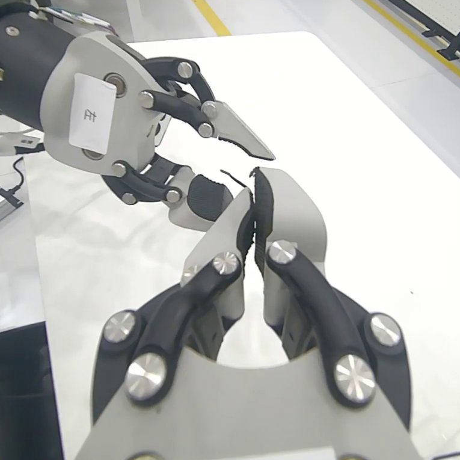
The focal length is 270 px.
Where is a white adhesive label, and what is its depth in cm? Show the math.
Position in the image: (93, 103)
Edge pixels: (86, 148), (96, 78)
Span in the image = √((96 − 86)² + (148 − 78)²) = 71 px
Real span ≈ 3.8 cm
Distance from the camera = focal length × real span / span in the image = 270 × 3.8 / 71 = 14.5 cm
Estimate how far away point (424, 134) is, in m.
1.484
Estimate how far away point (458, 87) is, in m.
1.745
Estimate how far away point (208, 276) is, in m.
0.080
